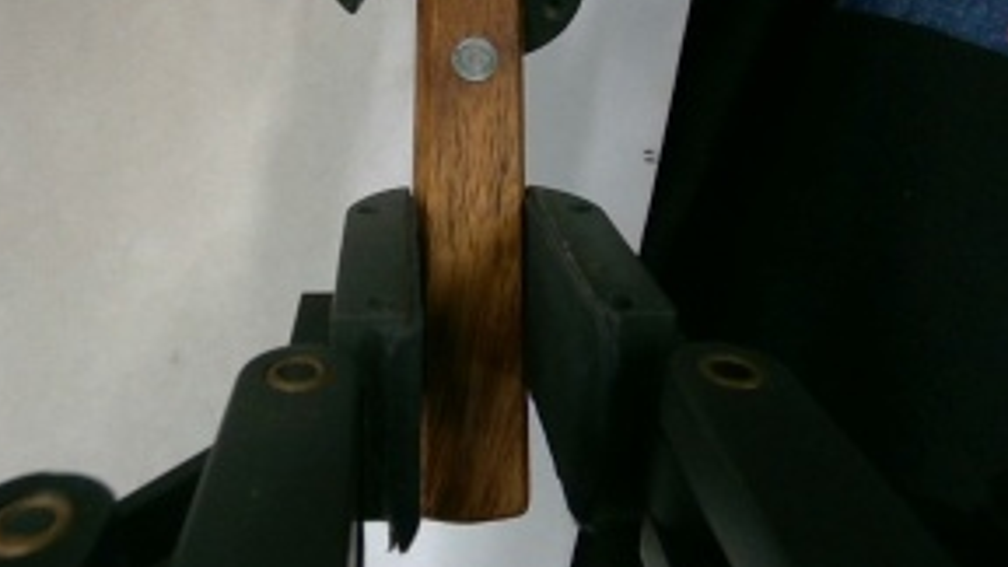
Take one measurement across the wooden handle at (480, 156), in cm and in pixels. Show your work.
Real size ≈ 1.2 cm
Endpoints: (414, 158), (522, 156)
Size in pixels = sqrt((522 - 414)^2 + (158 - 156)^2) = 108 px
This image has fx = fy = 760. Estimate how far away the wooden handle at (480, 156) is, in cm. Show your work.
Distance from the camera = focal length * real size / size in pixels = 760 * 1.2 / 108 = 8.4 cm
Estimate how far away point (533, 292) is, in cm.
8.5
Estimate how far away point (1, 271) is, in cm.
16.0
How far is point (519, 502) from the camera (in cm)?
8.4
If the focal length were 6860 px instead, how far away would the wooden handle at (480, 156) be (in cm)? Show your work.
Distance from the camera = focal length * real size / size in pixels = 6860 * 1.2 / 108 = 76.2 cm
